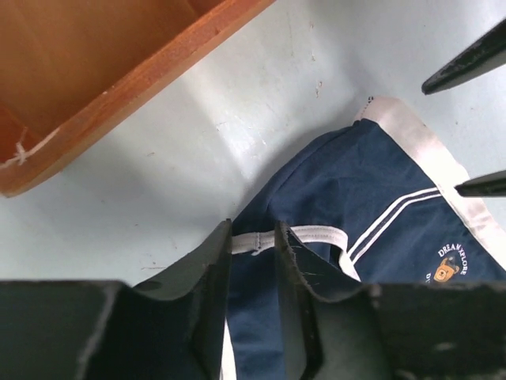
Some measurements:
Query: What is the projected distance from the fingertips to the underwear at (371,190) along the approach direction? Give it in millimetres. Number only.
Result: 29
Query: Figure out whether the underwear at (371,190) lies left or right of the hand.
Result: right
